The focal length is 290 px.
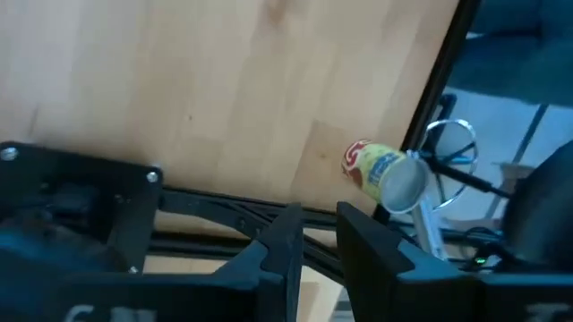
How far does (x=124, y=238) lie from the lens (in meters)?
0.280

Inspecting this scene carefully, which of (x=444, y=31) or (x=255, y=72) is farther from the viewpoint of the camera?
(x=444, y=31)

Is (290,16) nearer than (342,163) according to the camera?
Yes

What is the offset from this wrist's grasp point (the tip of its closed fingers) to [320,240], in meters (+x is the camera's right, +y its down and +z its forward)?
(0.033, 0.083, 0.278)

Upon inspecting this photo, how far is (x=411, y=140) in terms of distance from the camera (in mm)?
394

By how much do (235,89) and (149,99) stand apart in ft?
0.267

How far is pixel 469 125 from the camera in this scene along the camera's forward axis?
135.7cm

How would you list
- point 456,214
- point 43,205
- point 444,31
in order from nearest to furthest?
1. point 43,205
2. point 444,31
3. point 456,214

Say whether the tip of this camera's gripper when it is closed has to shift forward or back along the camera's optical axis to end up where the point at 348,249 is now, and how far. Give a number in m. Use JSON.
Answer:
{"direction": "back", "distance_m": 0.025}

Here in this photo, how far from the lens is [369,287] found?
70 millimetres

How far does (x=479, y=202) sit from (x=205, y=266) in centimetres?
156.7

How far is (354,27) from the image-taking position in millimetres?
317

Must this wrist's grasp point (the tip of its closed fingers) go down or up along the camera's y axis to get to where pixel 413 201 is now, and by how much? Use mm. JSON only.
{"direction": "down", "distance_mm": 22}

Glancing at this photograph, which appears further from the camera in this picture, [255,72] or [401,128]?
[401,128]

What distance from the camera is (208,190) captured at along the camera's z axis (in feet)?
1.049

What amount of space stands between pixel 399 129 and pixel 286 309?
366mm

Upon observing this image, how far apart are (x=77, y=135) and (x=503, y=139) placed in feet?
5.879

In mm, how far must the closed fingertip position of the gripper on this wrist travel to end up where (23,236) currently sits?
163

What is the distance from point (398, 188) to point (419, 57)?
0.567 ft

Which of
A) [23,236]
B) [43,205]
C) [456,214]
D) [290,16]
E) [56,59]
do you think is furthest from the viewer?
[456,214]

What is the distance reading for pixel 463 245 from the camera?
0.507m

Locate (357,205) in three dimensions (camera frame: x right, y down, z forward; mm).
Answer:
(95, 57, 403)

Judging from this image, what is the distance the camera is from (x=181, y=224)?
321 mm

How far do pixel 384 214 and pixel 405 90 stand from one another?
0.566 ft

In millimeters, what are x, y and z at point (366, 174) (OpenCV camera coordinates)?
(86, 12, 321)

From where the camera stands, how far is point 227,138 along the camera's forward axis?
30.8cm

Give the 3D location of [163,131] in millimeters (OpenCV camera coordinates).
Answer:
(-123, -32, 283)
